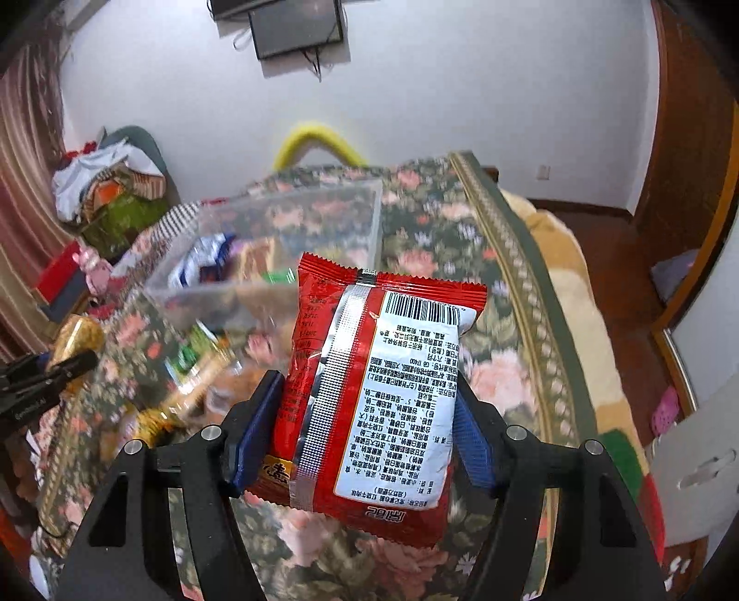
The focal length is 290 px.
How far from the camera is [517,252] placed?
0.292 metres

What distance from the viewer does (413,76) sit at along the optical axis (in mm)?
979

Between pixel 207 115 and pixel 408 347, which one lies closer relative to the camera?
pixel 408 347

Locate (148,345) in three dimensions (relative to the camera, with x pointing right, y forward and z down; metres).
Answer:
(-0.288, 0.308, 0.052)

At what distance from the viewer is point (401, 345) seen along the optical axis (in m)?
0.102

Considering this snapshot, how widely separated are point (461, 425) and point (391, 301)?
54 mm

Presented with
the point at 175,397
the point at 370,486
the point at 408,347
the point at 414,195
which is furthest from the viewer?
the point at 414,195

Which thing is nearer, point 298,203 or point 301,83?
point 298,203

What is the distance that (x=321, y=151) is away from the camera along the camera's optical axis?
128.0cm

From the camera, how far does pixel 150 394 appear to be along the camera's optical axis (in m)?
0.254

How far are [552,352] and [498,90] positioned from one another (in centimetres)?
142.0

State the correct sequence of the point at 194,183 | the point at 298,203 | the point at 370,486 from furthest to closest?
the point at 194,183 → the point at 298,203 → the point at 370,486

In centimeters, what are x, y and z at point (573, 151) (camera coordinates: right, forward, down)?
(122.7, 112.3, -89.7)

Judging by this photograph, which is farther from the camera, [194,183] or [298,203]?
[194,183]

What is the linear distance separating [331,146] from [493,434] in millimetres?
1458

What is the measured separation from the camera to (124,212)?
3.477 ft

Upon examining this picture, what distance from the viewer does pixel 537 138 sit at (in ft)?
3.678

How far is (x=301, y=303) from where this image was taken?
0.120 meters

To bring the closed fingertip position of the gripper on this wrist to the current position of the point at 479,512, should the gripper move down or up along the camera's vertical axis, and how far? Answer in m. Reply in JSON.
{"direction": "down", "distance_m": 0.098}

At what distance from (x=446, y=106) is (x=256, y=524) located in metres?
1.527

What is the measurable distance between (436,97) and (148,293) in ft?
4.545

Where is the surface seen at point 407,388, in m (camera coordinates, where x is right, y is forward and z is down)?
(0.016, 0.095, 0.028)

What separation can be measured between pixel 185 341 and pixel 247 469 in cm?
28.9

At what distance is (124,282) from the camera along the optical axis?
73.0 cm

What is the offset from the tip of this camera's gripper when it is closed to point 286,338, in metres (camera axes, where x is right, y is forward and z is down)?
(-0.063, 0.101, -0.010)

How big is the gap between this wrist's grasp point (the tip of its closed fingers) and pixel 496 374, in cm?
13.2

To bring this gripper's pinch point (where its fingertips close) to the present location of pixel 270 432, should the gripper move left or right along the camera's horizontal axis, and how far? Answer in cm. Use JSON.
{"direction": "left", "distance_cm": 3.3}
